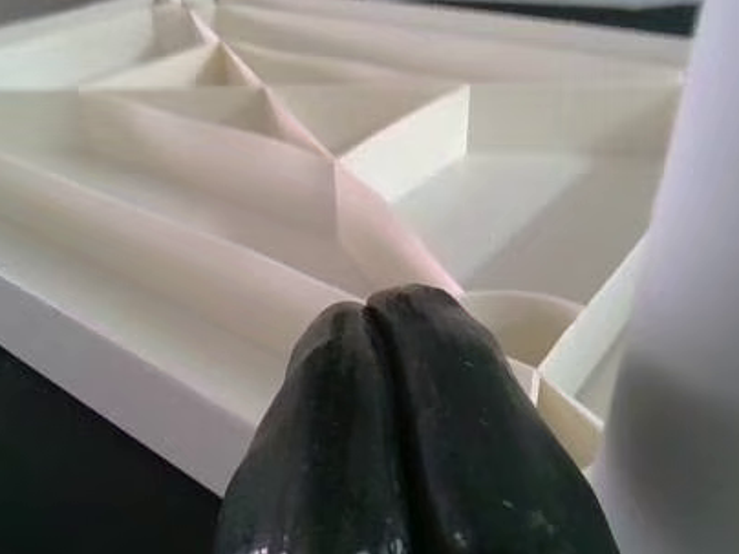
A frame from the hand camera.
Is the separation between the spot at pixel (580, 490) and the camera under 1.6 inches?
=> no
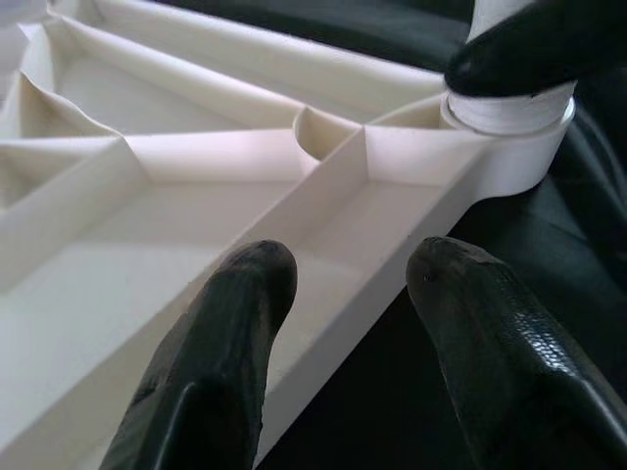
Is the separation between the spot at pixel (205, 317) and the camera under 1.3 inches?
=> no
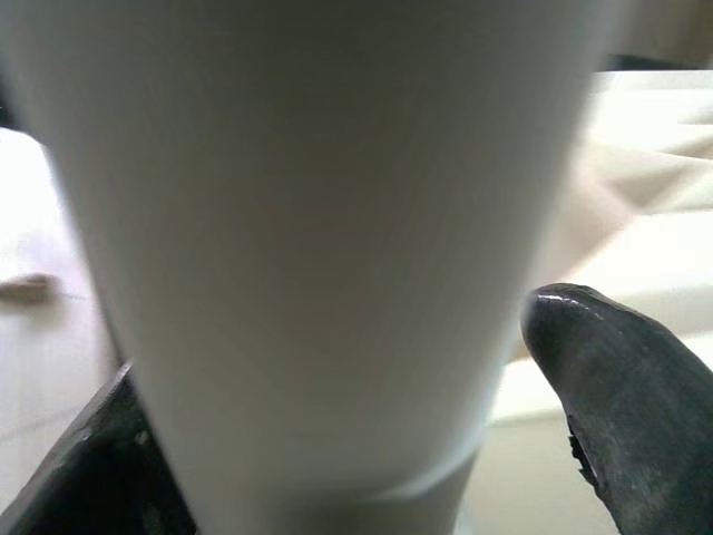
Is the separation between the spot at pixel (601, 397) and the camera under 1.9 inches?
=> no
